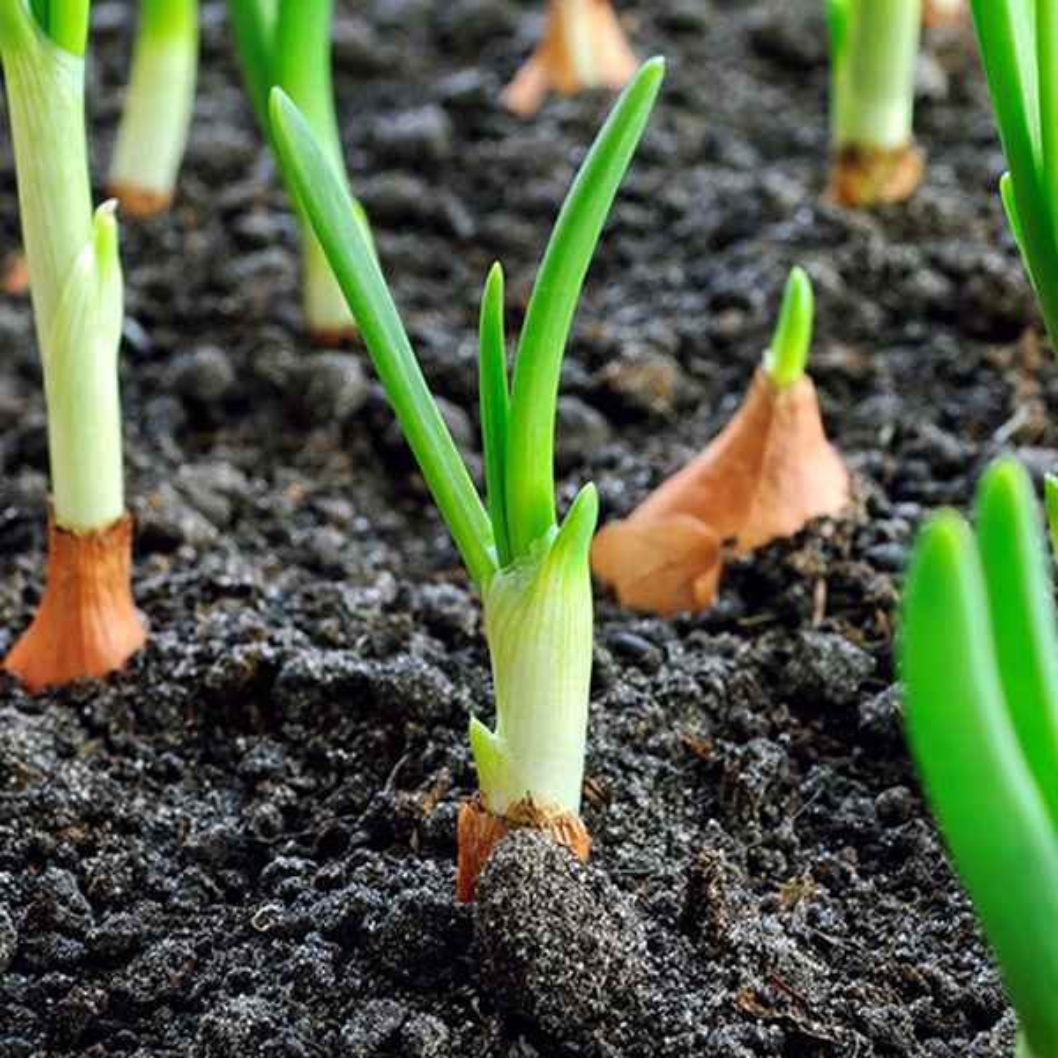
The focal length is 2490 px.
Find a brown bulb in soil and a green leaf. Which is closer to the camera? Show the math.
Brown bulb in soil: pixel (725, 501), depth ≈ 41.7 cm
Green leaf: pixel (559, 312), depth ≈ 31.6 cm
Compare the depths: 31.6 < 41.7
Closer to the camera: green leaf
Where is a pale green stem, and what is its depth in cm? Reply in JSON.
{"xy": [538, 669], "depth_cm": 32.6}
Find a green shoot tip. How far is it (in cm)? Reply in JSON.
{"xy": [792, 332], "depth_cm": 40.2}
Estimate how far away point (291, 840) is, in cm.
36.4
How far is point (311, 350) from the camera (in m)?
0.505
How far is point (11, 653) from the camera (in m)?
0.403
